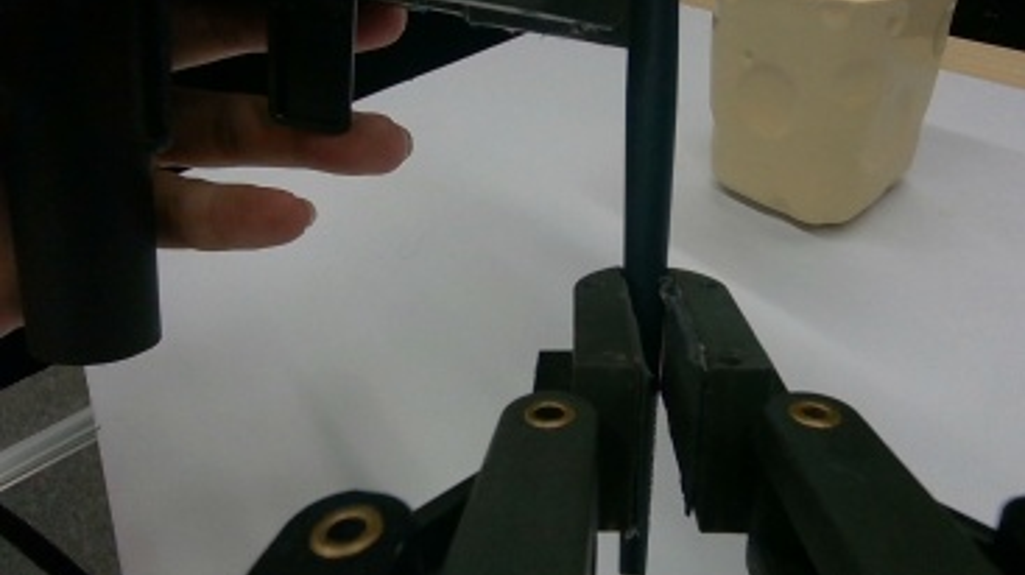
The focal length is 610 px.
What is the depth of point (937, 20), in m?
0.242
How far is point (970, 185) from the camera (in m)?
0.301
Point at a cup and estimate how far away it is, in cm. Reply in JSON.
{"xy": [833, 12], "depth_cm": 21.8}
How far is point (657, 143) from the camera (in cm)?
8.2
